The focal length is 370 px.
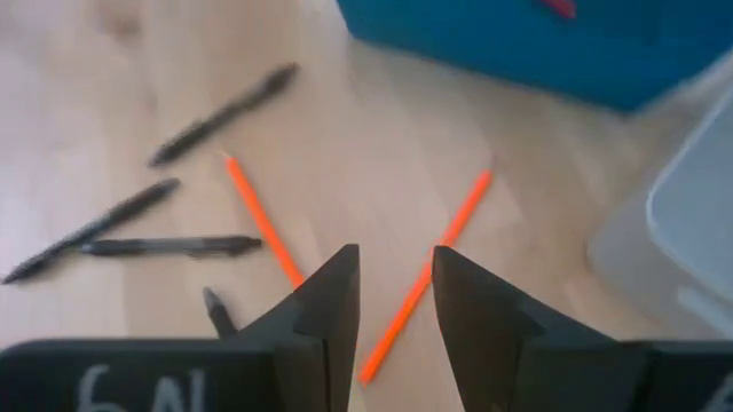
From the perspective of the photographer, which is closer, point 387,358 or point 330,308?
point 330,308

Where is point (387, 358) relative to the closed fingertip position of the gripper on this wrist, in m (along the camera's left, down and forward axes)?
(-0.004, 0.078, 0.123)

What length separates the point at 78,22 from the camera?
35.4cm

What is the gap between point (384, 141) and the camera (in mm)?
280

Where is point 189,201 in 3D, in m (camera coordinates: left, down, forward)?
(0.133, -0.002, 0.281)

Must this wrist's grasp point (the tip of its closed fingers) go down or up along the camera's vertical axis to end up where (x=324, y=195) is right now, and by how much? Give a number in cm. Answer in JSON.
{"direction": "up", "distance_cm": 2.6}

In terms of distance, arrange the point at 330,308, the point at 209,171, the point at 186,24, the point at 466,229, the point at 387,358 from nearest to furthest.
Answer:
the point at 330,308
the point at 387,358
the point at 466,229
the point at 209,171
the point at 186,24

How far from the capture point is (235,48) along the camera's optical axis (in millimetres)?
322

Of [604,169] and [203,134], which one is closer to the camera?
[604,169]

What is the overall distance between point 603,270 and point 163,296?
292mm

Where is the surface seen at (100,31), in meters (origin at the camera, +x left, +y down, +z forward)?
(0.250, -0.163, 0.347)

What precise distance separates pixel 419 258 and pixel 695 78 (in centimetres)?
19.3

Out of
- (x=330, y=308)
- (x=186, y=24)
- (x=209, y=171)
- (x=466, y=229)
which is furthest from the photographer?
(x=186, y=24)

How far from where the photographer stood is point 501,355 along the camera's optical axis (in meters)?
0.065

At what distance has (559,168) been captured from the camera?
26.0cm

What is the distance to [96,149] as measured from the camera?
305 mm

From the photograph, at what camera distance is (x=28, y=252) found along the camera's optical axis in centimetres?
28.1

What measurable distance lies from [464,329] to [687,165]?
0.263 meters

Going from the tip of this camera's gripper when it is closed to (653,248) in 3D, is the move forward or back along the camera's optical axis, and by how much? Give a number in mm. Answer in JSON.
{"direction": "forward", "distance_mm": 60}

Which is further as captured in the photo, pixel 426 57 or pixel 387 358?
pixel 426 57

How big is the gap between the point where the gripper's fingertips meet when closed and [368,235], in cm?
15.0

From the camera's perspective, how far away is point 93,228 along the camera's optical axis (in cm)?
27.5

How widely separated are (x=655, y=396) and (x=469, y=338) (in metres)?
0.043

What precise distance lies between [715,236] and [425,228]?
18.1 cm

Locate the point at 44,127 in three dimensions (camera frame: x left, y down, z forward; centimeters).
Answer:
(27.8, -6.7, 31.8)

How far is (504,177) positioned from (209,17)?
11.61 inches

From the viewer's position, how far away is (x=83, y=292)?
266mm
